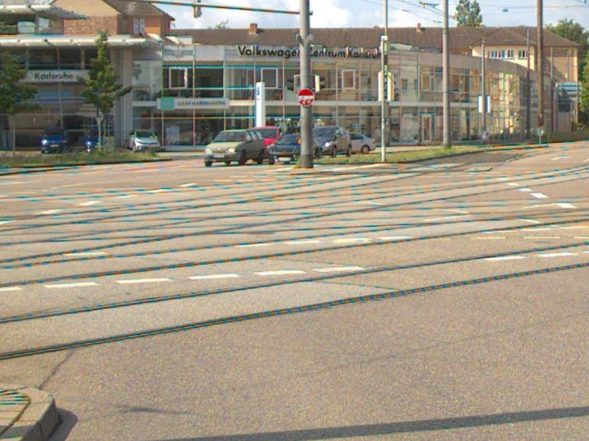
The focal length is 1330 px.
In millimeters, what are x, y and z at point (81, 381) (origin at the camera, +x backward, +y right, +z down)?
(-7742, -1192, 863)

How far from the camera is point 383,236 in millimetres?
18892

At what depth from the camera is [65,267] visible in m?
15.5

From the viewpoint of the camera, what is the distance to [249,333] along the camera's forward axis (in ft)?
33.4

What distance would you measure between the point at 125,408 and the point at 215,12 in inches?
1650

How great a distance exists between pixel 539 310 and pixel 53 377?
16.3 feet

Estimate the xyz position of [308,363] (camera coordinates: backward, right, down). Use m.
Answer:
(-8.96, 0.10, 0.91)

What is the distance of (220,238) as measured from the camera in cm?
1919

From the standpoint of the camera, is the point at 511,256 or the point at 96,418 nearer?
the point at 96,418

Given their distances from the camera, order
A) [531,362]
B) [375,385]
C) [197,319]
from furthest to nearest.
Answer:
[197,319] → [531,362] → [375,385]

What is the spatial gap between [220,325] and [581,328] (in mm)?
2845

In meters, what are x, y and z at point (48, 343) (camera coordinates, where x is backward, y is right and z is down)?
(-9.91, -1.77, 0.84)

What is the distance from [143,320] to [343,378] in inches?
114

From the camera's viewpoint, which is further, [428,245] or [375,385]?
[428,245]

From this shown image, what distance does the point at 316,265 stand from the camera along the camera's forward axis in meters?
15.1

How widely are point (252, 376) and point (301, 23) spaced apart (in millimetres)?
39839

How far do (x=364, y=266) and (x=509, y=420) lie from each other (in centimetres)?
766

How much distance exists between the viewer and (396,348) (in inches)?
372

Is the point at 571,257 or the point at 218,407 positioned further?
the point at 571,257

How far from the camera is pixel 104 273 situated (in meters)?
14.8

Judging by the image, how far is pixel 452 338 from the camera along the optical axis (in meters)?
9.91

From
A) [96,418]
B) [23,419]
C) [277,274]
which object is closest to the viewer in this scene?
[23,419]

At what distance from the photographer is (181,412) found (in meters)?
7.46
